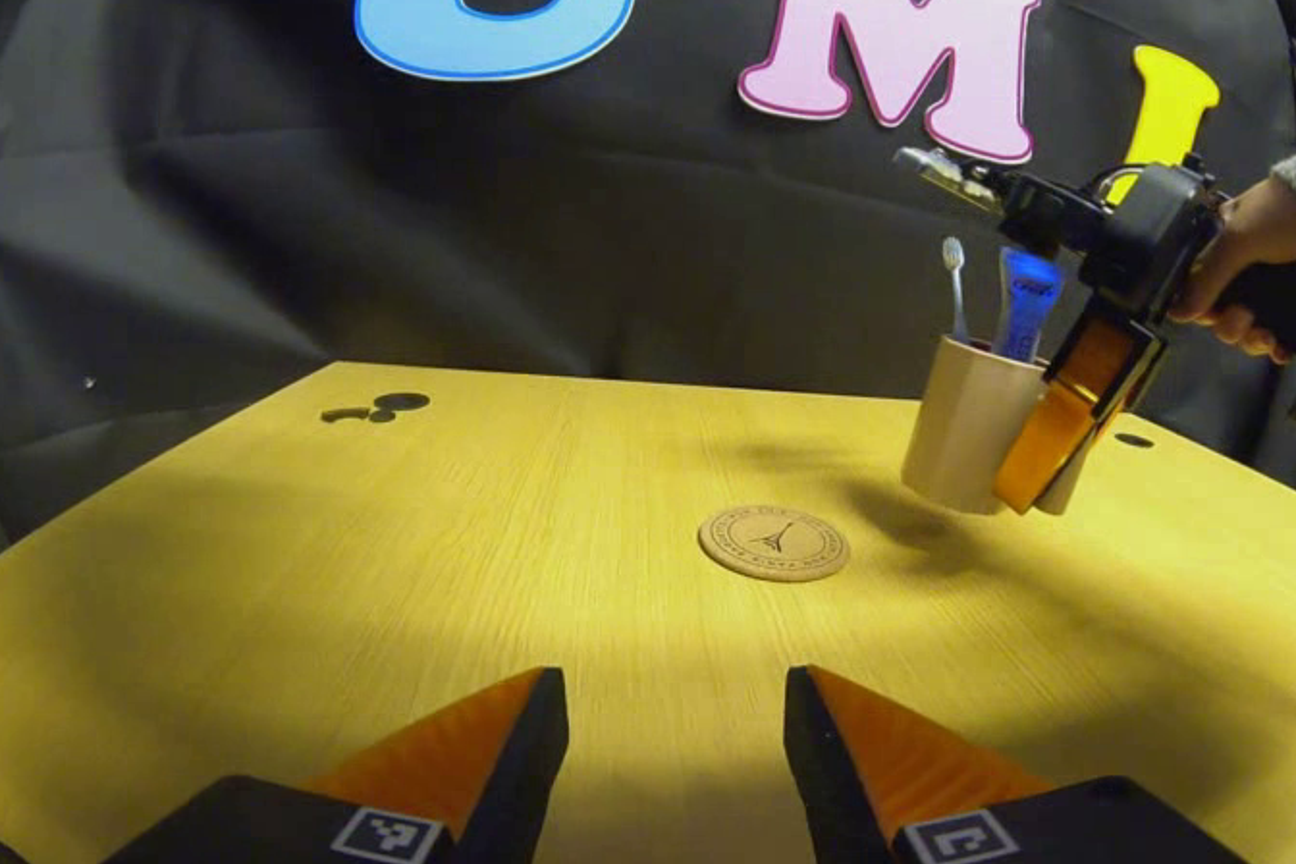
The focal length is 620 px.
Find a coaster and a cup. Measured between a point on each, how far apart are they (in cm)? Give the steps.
Coaster: at (782, 546), depth: about 37.0 cm
Cup: at (986, 386), depth: about 34.0 cm
Offset across the image: about 16.5 cm
Depth offset = 37.0 - 34.0 = 3.0 cm
Total distance = sqrt(offset across the image^2 + depth offset^2) = sqrt(16.5^2 + 3.0^2) = 16.8 cm
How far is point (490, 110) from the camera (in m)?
0.504
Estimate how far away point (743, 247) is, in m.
0.616
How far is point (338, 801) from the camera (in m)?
0.069
